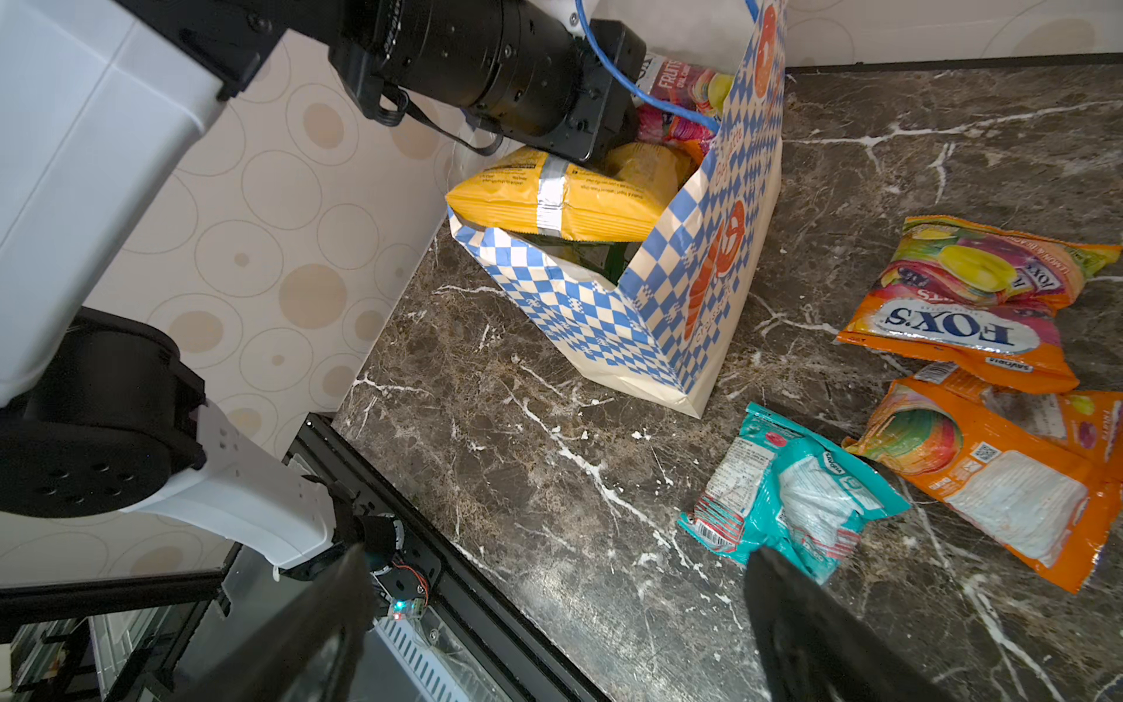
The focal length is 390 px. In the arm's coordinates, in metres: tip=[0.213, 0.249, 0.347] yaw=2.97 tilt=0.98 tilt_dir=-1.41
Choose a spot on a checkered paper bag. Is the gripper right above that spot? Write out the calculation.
Checkered paper bag: at (645, 332)
Where the gripper would land: (718, 556)
Gap right in the picture ~ -0.002 m
Gap up in the picture ~ 0.118 m
Picture right, in the arm's axes = (cos(yaw), sin(yaw)) = (cos(2.97), sin(2.97)) = (-0.985, 0.171)
Picture up, in the arm's axes = (-sin(yaw), cos(yaw)) = (-0.171, -0.985)
Move = gap right * picture right + gap up * picture up = -0.002 * (-0.985, 0.171) + 0.118 * (-0.171, -0.985) = (-0.018, -0.117) m
New position = tip + move = (0.213, 0.249) + (-0.018, -0.117) = (0.195, 0.132) m
Length of the move = sqrt((-0.018)**2 + (-0.117)**2) = 0.118 m
Lined up (within 0.02 m)? 0.118 >= 0.02, so no
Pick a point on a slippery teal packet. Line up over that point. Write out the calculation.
Slippery teal packet: at (793, 495)
Where the gripper would land: (718, 556)
Gap right in the picture ~ 0.070 m
Gap up in the picture ~ 0.044 m
Picture right, in the arm's axes = (cos(yaw), sin(yaw)) = (cos(2.97), sin(2.97)) = (-0.985, 0.171)
Picture up, in the arm's axes = (-sin(yaw), cos(yaw)) = (-0.171, -0.985)
Move = gap right * picture right + gap up * picture up = 0.070 * (-0.985, 0.171) + 0.044 * (-0.171, -0.985) = (-0.076, -0.031) m
New position = tip + move = (0.213, 0.249) + (-0.076, -0.031) = (0.137, 0.218) m
Length of the move = sqrt((-0.076)**2 + (-0.031)**2) = 0.082 m
Lined up already (within 0.02 m)? 0.082 >= 0.02, so no
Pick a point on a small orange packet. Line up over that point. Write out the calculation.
Small orange packet: at (972, 288)
Where the gripper would land: (718, 556)
Gap right in the picture ~ 0.231 m
Gap up in the picture ~ 0.188 m
Picture right, in the arm's axes = (cos(yaw), sin(yaw)) = (cos(2.97), sin(2.97)) = (-0.985, 0.171)
Picture up, in the arm's axes = (-sin(yaw), cos(yaw)) = (-0.171, -0.985)
Move = gap right * picture right + gap up * picture up = 0.231 * (-0.985, 0.171) + 0.188 * (-0.171, -0.985) = (-0.260, -0.146) m
New position = tip + move = (0.213, 0.249) + (-0.260, -0.146) = (-0.047, 0.103) m
Length of the move = sqrt((-0.260)**2 + (-0.146)**2) = 0.298 m
Lined up already (within 0.02 m)? 0.298 >= 0.02, so no
